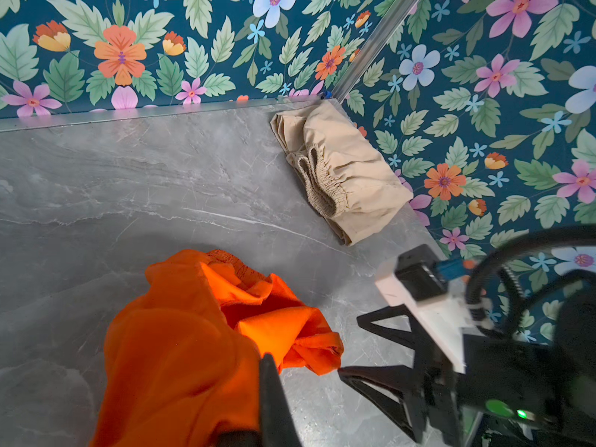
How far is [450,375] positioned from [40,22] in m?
0.544

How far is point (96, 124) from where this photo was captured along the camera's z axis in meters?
0.349

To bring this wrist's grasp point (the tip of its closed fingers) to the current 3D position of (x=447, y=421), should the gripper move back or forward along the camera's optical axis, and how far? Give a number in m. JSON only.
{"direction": "forward", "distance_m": 0.115}

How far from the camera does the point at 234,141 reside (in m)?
0.482

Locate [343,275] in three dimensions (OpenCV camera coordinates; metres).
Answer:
(0.080, 0.090, 0.480)

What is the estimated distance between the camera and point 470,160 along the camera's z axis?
654mm

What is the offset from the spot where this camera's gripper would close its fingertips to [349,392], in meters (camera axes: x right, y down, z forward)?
(0.090, 0.185, 0.295)

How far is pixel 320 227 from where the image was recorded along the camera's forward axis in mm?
503

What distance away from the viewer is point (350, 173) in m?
0.553

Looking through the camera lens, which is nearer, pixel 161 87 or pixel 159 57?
pixel 159 57

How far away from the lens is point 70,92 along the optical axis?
0.329 m

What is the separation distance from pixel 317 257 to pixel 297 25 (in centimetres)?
43.0

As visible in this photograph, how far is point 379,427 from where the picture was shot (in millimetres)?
389

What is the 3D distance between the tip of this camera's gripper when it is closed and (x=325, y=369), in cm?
24.0

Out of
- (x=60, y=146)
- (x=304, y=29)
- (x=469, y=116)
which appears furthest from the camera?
(x=469, y=116)

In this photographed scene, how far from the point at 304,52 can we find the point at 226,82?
0.199 m

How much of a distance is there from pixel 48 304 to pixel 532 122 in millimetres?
847

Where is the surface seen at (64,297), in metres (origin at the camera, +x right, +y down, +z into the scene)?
(-0.267, 0.079, 0.247)

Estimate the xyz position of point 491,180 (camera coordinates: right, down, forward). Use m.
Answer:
(0.432, -0.090, 0.642)

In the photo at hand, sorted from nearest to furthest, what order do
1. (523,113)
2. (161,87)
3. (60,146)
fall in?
(60,146) → (161,87) → (523,113)

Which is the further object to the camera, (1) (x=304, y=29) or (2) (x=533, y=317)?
(2) (x=533, y=317)

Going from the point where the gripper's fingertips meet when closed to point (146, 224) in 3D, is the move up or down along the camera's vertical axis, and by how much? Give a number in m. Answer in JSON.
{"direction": "up", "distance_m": 0.050}

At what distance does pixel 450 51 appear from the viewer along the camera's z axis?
0.612 meters

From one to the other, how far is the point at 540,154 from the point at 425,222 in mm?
256

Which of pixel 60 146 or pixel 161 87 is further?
pixel 161 87

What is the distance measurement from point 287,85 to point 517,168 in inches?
21.05

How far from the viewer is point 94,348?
0.802 ft
